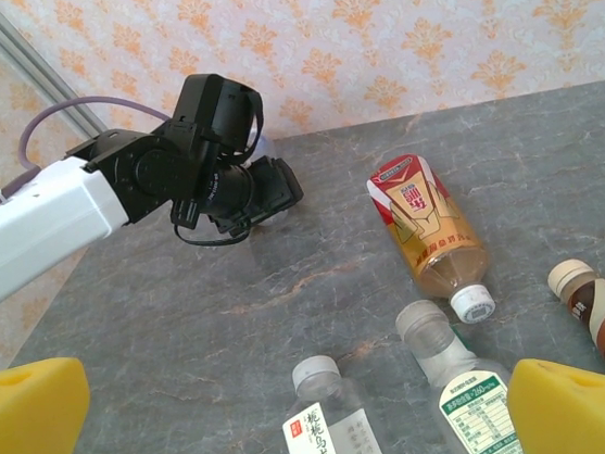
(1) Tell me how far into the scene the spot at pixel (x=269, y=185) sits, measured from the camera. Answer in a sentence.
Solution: The depth of the spot at pixel (x=269, y=185) is 47.6 centimeters.
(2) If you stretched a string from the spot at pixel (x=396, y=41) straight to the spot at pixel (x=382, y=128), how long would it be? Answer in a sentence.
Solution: The Euclidean distance from the spot at pixel (x=396, y=41) to the spot at pixel (x=382, y=128) measures 11.7 centimeters.
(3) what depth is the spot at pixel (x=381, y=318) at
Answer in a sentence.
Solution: The depth of the spot at pixel (x=381, y=318) is 40.8 centimeters.
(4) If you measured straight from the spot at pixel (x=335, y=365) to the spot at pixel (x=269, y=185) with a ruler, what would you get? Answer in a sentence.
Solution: The direct distance between the spot at pixel (x=335, y=365) and the spot at pixel (x=269, y=185) works out to 20.8 centimeters.
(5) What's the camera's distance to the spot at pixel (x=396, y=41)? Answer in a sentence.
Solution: The range from the camera to the spot at pixel (x=396, y=41) is 51.7 centimeters.
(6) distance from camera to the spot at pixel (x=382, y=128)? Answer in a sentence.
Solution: The spot at pixel (x=382, y=128) sits 59.2 centimeters from the camera.
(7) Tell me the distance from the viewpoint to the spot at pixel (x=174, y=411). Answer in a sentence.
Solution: The estimated depth of the spot at pixel (x=174, y=411) from the camera is 44.3 centimeters.
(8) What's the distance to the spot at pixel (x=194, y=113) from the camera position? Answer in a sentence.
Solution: Along the camera's viewing axis, the spot at pixel (x=194, y=113) is 36.7 centimeters out.
